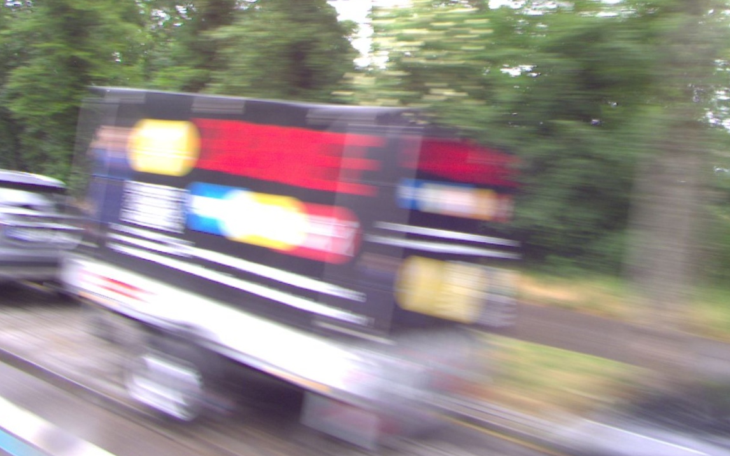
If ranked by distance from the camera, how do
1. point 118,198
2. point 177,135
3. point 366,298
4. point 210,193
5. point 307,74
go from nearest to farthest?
point 366,298, point 210,193, point 177,135, point 118,198, point 307,74

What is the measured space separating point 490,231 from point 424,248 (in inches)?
32.5

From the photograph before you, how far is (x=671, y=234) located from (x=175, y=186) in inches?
163

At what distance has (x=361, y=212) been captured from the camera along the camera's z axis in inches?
141

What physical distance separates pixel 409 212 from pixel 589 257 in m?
8.74

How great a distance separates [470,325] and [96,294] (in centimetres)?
295

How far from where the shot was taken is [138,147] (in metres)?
5.09

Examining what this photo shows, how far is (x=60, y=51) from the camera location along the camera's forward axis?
20.5 metres

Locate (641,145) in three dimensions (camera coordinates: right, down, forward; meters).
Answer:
(5.10, -1.47, 11.15)

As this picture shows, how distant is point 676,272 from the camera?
5.33 m

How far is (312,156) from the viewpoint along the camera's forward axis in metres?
3.89

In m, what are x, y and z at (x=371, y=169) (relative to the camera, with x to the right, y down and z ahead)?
(0.04, -0.32, 3.58)

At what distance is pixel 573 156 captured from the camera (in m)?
11.9

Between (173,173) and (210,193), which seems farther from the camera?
(173,173)

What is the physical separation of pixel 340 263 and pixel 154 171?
1.93m

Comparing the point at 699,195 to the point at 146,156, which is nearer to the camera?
the point at 146,156

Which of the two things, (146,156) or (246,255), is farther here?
(146,156)

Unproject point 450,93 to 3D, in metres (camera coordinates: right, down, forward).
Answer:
(1.79, -2.69, 12.88)

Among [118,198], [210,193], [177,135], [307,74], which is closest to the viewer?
[210,193]

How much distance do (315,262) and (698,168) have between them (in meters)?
3.56

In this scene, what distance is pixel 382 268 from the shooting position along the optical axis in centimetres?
359

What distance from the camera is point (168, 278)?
4.57 meters

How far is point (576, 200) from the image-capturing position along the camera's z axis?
1195cm
